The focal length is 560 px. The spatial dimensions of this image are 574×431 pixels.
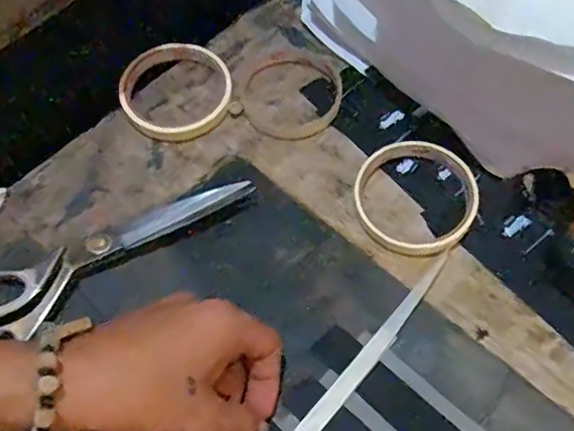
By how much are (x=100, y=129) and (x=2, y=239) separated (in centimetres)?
11.0

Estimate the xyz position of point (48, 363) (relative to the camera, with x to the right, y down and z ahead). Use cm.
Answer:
(-10.0, 6.2, 23.7)

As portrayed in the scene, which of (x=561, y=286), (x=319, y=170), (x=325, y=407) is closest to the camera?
(x=325, y=407)

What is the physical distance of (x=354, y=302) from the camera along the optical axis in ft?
1.224

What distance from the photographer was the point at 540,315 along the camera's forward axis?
37.0 centimetres

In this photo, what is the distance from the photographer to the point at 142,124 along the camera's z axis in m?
0.428

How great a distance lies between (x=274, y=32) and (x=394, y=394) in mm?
318

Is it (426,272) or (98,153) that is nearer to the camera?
(426,272)

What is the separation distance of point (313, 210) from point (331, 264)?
0.149 ft

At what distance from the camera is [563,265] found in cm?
38.2

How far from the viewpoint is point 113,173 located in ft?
1.391

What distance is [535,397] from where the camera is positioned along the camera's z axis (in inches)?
13.38

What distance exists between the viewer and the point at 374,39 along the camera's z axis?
45.2cm

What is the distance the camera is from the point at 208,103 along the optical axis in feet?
1.482

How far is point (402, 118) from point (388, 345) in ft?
0.603

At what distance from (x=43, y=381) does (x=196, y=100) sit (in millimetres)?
277

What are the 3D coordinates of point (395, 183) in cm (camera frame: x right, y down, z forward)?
(8.1, -2.4, 42.1)

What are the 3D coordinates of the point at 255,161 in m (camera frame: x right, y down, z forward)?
(-0.024, -0.041, 0.430)

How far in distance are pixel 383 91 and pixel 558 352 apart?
0.231 meters

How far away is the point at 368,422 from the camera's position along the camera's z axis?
34.0 cm

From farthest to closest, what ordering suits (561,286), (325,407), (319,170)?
1. (319,170)
2. (561,286)
3. (325,407)

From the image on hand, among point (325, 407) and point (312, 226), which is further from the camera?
point (312, 226)
